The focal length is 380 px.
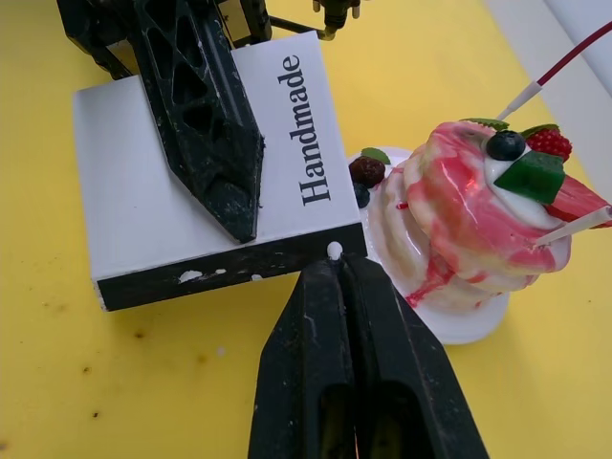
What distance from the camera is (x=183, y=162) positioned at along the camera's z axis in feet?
0.350

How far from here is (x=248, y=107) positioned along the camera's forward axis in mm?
111

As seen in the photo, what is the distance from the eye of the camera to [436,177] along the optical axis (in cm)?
16.1

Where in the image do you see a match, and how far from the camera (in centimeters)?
(334, 251), 10.8 centimeters

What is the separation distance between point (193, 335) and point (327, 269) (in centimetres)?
8.2

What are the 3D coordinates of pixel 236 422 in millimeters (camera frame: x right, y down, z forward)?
(-27, 73, 138)

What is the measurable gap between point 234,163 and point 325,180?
0.089ft

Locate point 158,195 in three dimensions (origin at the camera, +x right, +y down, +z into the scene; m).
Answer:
(-0.045, -0.010, 0.112)

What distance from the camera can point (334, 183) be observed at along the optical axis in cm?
11.2

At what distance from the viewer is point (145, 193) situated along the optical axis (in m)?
0.112

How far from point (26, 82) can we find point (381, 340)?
7.56 inches

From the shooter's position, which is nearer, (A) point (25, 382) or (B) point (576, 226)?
(A) point (25, 382)

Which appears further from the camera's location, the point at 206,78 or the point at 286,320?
the point at 206,78

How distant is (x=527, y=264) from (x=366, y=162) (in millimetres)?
94

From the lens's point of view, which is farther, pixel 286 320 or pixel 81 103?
pixel 81 103

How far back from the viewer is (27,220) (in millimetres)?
139

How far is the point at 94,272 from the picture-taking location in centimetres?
10.9

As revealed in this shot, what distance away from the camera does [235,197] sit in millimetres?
107
